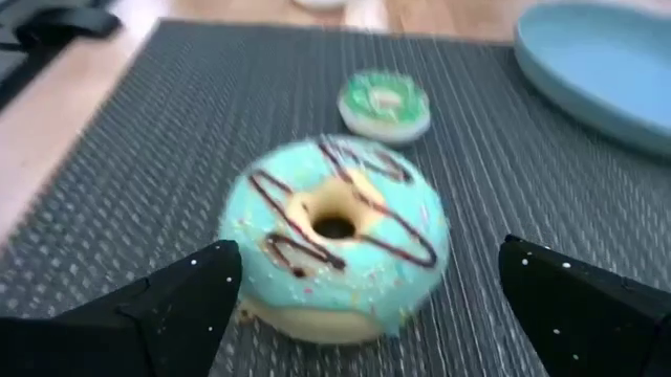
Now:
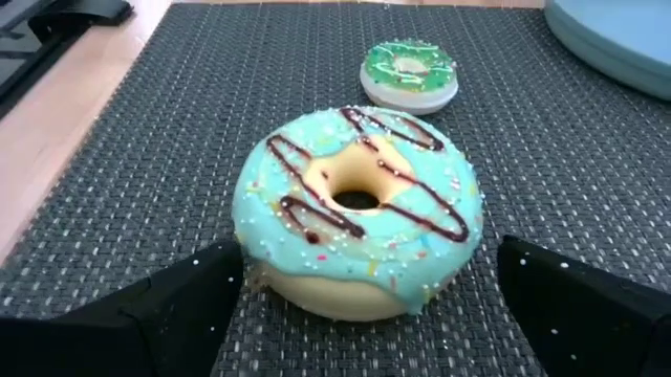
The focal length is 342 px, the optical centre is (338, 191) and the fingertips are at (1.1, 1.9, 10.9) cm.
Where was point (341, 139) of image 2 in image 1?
[319, 173]
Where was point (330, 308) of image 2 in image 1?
[316, 335]
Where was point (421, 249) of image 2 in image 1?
[397, 277]
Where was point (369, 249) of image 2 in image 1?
[351, 280]
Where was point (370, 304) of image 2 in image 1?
[353, 329]
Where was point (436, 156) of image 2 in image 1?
[407, 188]
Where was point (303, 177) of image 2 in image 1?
[286, 212]
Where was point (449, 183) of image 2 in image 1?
[418, 214]
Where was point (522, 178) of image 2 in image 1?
[483, 208]
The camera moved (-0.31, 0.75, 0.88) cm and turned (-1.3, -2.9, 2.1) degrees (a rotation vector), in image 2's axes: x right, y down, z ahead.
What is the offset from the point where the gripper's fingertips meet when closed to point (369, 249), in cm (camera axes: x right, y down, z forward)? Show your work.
Match in image 1: (351, 280)
Lens distortion: small
Without the rotation = (351, 280) rotated by (1.3, 2.9, -2.1) degrees = (371, 271)
Shift in y = 271 - 249 = 22 px
Pixels from centre = 271 - 191 = 80 px
Depth = (focal length * move down - pixels from centre * move ahead) / shift = (342 * 0.75 - 80 * 0.88) / 22 = (256.5 - 70.4) / 22 = 186.1 / 22 = 8.5 cm
Right of the camera = (x - centre x) * depth / focal length = (369 - 338) * 8.5 / 342 = 0.8 cm
Down from the camera = (y - centre y) * depth / focal length = (249 - 191) * 8.5 / 342 = 1.4 cm
Offset = (right, down, depth) - fingertips = (0.8, 1.4, 8.5) - (1.1, 1.9, 10.9) = (-0.3, -0.5, -2.4) cm
Between the fingers? maybe
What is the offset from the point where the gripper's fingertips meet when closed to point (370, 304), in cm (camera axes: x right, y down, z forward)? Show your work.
Match in image 1: (353, 329)
Lens distortion: small
Without the rotation = (353, 329) rotated by (1.3, 2.9, -2.1) degrees = (375, 320)
Shift in y = 320 - 304 = 16 px
Pixels from centre = 320 - 191 = 129 px
Depth = (focal length * move down - pixels from centre * move ahead) / shift = (342 * 0.75 - 129 * 0.88) / 16 = (256.5 - 113.52) / 16 = 142.98 / 16 = 8.9 cm
Right of the camera = (x - centre x) * depth / focal length = (370 - 338) * 8.9 / 342 = 0.8 cm
Down from the camera = (y - centre y) * depth / focal length = (304 - 191) * 8.9 / 342 = 2.9 cm
Offset = (right, down, depth) - fingertips = (0.8, 2.9, 8.9) - (1.1, 1.9, 10.9) = (-0.3, 1.0, -2.0) cm
Between the fingers? yes
